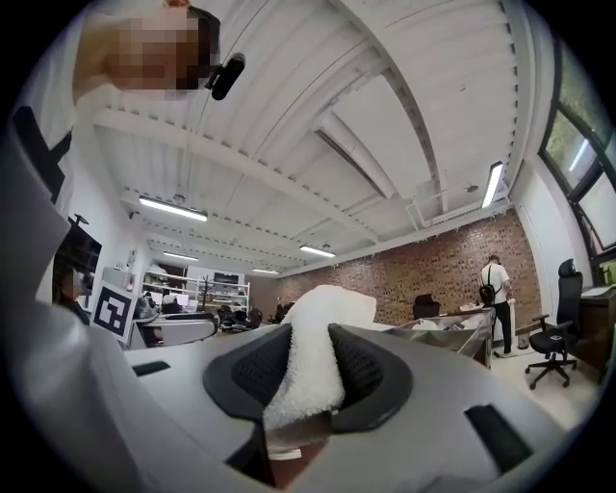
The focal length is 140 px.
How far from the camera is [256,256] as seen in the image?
4591 millimetres

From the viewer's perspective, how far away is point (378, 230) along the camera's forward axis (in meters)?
3.455

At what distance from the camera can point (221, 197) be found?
85.24 inches

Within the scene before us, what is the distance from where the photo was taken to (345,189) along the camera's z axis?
2.162m

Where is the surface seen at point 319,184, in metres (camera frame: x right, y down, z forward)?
(0.128, -0.950, 2.071)

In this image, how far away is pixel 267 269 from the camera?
17.959ft

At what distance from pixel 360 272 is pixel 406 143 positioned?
136.65 inches

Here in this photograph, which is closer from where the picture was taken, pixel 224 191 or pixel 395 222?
pixel 224 191

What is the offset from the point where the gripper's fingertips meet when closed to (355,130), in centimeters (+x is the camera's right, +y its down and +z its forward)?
(39.2, -105.2, 89.9)

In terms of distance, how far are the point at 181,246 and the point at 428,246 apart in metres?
6.974

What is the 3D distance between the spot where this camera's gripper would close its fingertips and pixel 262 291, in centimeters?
623.4

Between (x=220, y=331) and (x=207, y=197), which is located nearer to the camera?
(x=220, y=331)

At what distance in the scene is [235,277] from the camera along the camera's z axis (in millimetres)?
5025

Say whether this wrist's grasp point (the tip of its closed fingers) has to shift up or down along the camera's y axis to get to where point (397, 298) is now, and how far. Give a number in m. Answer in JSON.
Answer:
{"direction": "down", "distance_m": 1.180}

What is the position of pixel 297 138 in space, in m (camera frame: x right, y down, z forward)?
(-0.140, -1.206, 1.369)

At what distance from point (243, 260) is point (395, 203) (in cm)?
511.8

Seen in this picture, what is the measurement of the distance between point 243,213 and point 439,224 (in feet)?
13.995

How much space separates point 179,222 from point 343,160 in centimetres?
365.9

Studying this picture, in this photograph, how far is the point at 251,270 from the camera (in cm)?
534.6

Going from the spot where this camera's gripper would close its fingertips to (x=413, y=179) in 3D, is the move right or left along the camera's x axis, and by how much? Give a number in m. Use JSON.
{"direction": "right", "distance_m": 1.281}

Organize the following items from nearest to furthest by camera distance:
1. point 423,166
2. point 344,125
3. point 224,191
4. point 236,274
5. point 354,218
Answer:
point 344,125, point 423,166, point 224,191, point 354,218, point 236,274

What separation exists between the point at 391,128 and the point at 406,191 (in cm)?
98.3

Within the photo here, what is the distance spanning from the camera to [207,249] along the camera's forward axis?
4177mm

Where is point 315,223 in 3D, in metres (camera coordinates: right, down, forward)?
(0.102, -0.514, 3.133)

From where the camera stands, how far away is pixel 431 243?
2.770m

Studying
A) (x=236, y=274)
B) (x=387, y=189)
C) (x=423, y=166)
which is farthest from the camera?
(x=236, y=274)

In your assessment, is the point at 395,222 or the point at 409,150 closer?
the point at 409,150
